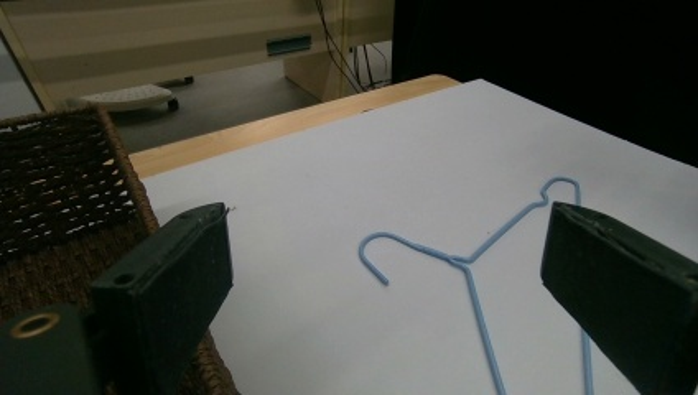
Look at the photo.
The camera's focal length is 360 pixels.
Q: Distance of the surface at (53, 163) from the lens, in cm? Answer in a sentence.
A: In this image, the depth of the surface at (53, 163) is roughly 28.8 centimeters.
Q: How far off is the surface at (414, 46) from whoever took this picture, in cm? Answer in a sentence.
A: Looking through the camera, the surface at (414, 46) is about 145.8 centimeters away.
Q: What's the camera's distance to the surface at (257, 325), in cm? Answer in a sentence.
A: The depth of the surface at (257, 325) is 27.6 centimeters.
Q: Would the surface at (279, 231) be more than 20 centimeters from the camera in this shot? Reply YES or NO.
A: YES
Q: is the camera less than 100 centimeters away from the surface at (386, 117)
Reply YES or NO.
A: YES
